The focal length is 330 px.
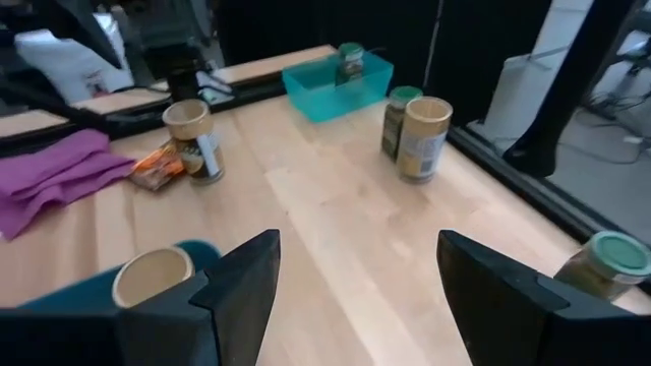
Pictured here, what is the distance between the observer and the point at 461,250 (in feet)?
0.291

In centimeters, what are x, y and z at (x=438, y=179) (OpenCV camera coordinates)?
(16.7, -0.8, 49.5)

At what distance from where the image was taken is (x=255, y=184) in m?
0.495

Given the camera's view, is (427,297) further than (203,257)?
Yes

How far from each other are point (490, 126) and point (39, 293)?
7.157 feet

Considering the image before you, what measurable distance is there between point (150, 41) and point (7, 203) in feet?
0.982

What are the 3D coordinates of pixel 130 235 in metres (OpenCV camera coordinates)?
(-0.257, 0.066, 0.428)

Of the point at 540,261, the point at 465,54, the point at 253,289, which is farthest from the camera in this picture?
the point at 465,54

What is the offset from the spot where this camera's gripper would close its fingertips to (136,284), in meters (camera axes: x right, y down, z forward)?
(-0.159, 0.059, 0.146)

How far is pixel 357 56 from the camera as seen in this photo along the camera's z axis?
58.4 cm

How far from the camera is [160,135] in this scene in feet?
1.931

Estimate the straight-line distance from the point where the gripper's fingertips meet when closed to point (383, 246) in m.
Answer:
0.313

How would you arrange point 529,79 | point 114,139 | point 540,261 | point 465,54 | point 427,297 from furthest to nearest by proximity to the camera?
point 529,79, point 465,54, point 114,139, point 540,261, point 427,297

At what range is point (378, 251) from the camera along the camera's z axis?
15.97 inches

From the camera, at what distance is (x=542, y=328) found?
6.1 cm

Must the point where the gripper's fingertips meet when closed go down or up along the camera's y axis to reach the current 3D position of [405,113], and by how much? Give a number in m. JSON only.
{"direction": "up", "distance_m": 0.113}

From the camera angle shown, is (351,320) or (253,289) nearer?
(253,289)

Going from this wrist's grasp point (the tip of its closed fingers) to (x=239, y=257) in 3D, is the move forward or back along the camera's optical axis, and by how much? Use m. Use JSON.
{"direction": "back", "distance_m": 0.028}

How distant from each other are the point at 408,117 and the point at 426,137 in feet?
0.117

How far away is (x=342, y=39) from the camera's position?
4.503 ft

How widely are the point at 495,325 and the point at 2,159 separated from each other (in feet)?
2.380

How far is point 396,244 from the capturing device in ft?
1.354

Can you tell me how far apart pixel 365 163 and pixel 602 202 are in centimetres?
166.0

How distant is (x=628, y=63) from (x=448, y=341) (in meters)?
3.249

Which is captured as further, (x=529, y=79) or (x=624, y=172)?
(x=529, y=79)

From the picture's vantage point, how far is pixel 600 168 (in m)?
1.768

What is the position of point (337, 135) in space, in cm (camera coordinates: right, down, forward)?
(1.7, -8.6, 58.2)
